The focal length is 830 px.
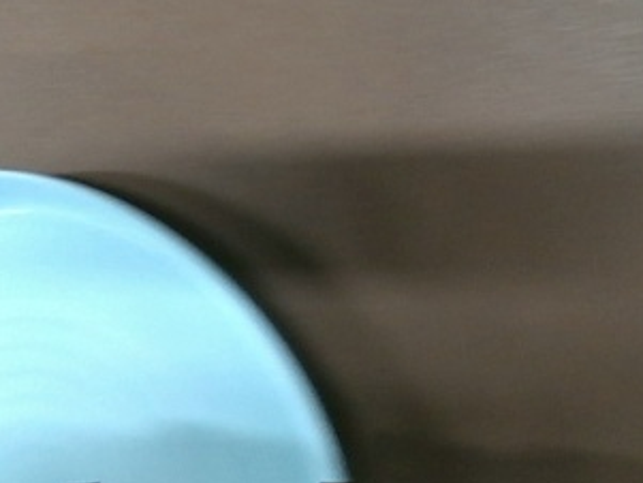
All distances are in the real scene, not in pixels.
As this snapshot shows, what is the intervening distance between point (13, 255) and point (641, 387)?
0.146 m

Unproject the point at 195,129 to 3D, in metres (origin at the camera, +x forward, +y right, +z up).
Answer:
(0.199, -0.031, 0.027)

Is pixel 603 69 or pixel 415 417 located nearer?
pixel 603 69

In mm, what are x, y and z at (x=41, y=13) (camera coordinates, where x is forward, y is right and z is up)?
(207, -72, 59)

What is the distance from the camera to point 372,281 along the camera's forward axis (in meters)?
0.192

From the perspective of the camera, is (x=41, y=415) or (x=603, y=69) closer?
(x=603, y=69)

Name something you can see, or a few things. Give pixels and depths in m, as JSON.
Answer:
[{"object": "plate", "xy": [1, 372], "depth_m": 0.203}]

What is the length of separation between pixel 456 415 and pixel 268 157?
0.074 metres

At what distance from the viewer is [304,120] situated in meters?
0.191

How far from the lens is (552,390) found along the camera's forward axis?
184mm

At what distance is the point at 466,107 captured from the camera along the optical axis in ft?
0.592

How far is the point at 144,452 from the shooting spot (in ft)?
0.634

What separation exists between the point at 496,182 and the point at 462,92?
0.82 inches

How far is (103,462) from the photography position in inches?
7.75

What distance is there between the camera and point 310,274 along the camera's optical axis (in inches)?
7.74

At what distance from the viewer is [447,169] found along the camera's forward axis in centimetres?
18.4

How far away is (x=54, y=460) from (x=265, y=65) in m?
0.110
